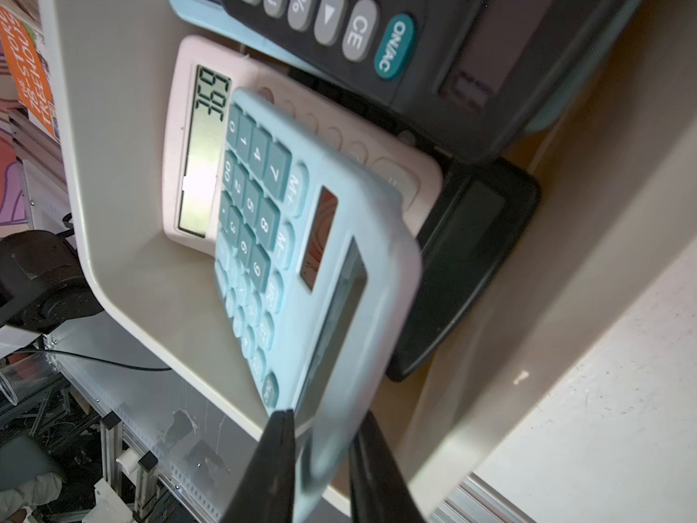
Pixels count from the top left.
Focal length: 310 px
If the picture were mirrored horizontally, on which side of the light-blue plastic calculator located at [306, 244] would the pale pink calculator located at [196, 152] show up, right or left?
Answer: Right.
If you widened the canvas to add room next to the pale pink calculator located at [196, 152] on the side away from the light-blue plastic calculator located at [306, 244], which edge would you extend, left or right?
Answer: Left.
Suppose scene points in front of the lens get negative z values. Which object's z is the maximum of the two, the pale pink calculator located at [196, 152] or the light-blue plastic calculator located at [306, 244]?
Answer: The light-blue plastic calculator.
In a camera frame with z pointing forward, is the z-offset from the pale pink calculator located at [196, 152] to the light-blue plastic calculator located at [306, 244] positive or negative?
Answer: Negative.
